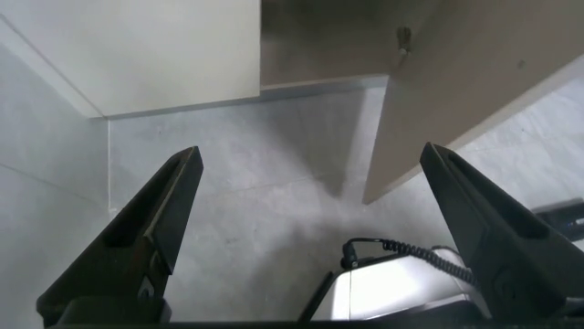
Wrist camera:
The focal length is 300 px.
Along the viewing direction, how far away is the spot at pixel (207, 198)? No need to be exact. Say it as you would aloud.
seventy-eight centimetres

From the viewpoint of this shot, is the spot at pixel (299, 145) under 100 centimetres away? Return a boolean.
true

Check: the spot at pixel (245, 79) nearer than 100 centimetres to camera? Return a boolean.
true

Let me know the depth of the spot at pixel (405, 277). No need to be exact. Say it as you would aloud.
fifty-five centimetres

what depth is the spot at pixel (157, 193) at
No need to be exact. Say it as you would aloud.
ten centimetres

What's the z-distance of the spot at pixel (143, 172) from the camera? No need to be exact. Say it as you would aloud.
seventy-seven centimetres

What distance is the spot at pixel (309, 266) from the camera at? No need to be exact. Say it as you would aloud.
seventy-seven centimetres

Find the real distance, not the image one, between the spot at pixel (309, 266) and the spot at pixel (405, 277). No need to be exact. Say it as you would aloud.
twenty-eight centimetres

